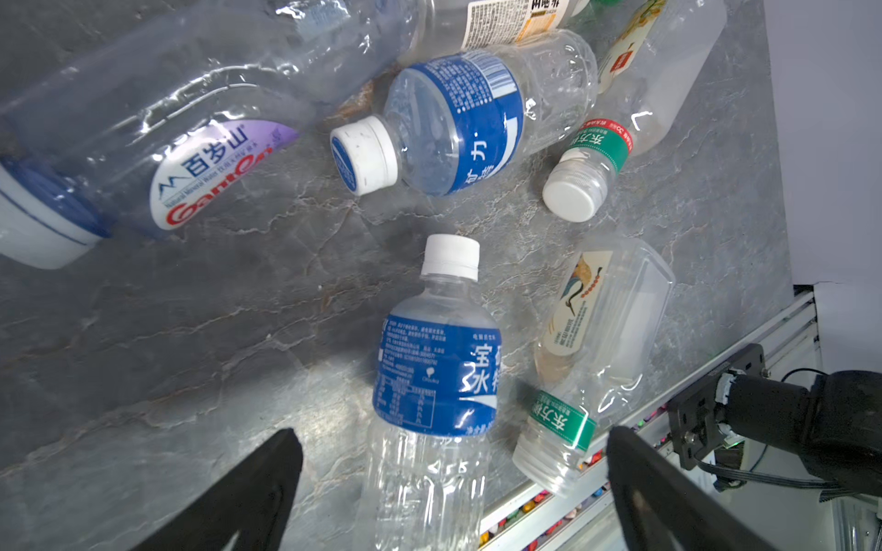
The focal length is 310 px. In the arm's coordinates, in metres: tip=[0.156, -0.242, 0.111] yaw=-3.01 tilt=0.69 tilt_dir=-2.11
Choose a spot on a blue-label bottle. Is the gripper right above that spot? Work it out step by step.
Blue-label bottle: pixel (437, 377)
Spot straight below the gripper: (389, 396)
Gap right in the picture: about 0.017 m
Gap up in the picture: about 0.010 m
Picture right, in the arm's axes = (cos(yaw), sin(yaw)) = (cos(-3.01), sin(-3.01)) = (-0.991, -0.131)
Picture up, in the arm's axes = (-sin(yaw), cos(yaw)) = (0.131, -0.991)
Move = gap right * picture right + gap up * picture up = 0.017 * (-0.991, -0.131) + 0.010 * (0.131, -0.991) = (-0.016, -0.012) m
Target = tip + move = (0.156, -0.242) + (-0.016, -0.012) = (0.140, -0.254) m
Distance to move = sqrt((-0.016)^2 + (-0.012)^2) = 0.02000 m
Lined up (within 0.02 m)? 0.02000 >= 0.02, so no
